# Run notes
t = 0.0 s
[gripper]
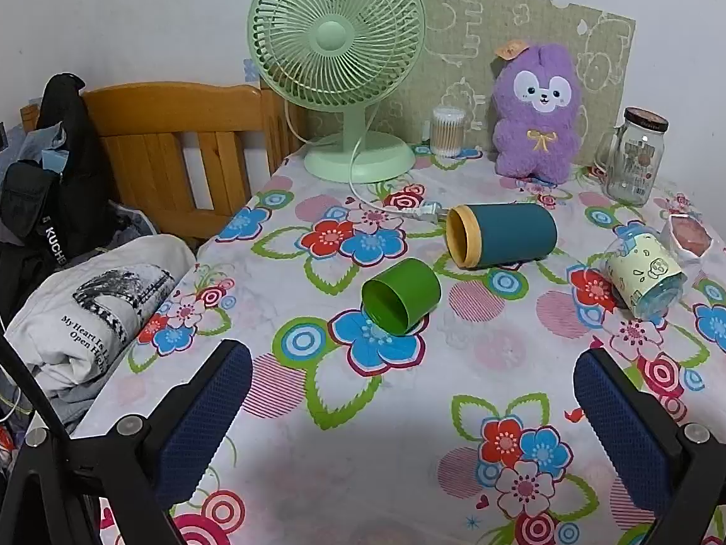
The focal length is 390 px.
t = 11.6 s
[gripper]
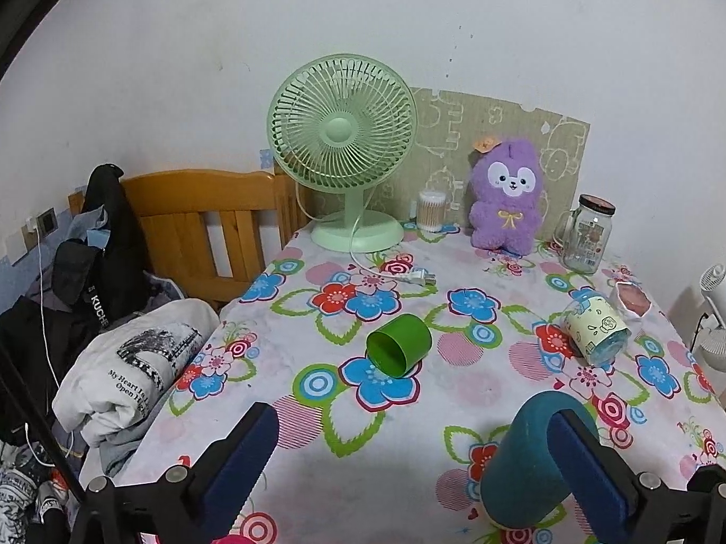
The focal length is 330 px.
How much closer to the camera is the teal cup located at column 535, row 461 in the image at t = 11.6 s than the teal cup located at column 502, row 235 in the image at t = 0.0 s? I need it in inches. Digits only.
8.7
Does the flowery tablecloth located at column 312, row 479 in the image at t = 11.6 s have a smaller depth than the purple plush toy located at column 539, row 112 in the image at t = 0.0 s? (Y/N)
Y.
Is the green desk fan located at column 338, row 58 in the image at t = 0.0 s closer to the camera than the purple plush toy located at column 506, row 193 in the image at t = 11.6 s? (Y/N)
Y.
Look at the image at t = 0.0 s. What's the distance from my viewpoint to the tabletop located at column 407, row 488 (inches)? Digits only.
8.3
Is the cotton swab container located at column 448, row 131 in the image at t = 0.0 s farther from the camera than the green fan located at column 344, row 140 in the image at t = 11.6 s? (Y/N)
Y.
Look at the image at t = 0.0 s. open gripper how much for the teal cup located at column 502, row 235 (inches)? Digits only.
2.6
